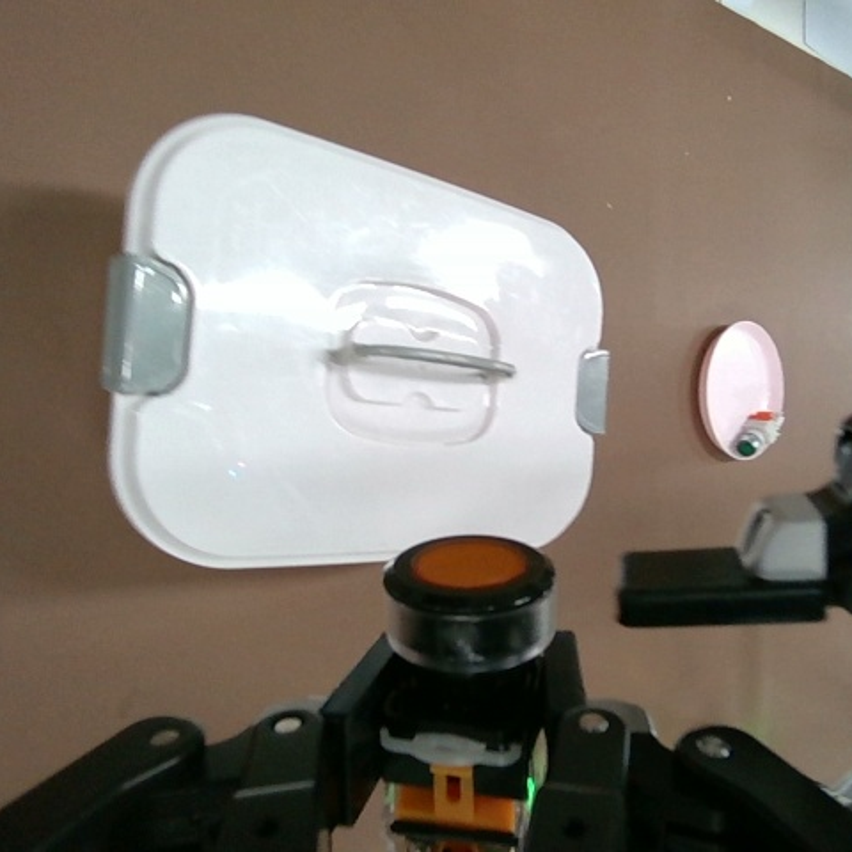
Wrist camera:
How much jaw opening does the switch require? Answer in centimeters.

2.9 centimeters

